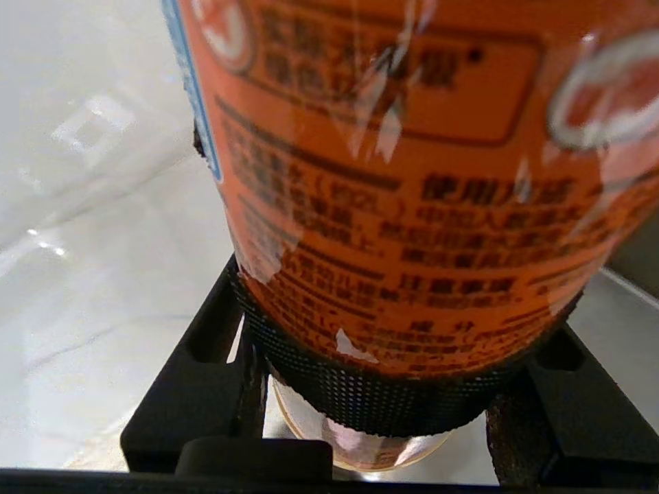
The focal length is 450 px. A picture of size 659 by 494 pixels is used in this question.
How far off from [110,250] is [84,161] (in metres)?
0.079

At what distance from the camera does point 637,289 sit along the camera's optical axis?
63.4cm

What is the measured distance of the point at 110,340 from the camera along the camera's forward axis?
17.10 inches

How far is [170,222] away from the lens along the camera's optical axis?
398 mm

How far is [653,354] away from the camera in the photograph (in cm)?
58.9

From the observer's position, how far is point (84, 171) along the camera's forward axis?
0.351 m

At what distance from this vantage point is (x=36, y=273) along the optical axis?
0.365m

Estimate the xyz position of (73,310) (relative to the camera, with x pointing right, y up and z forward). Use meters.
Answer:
(-0.231, -0.057, 0.397)

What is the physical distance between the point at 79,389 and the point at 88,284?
133 mm

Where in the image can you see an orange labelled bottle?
(422, 206)

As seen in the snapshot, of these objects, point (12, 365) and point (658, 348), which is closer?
point (12, 365)

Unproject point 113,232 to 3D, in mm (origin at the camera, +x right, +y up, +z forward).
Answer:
(-185, 13, 379)

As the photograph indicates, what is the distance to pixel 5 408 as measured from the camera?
1.362 feet

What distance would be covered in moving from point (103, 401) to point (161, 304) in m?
0.136

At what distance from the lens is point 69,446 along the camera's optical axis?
18.59 inches

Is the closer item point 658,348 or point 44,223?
point 44,223

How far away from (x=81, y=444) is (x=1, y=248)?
0.248 m
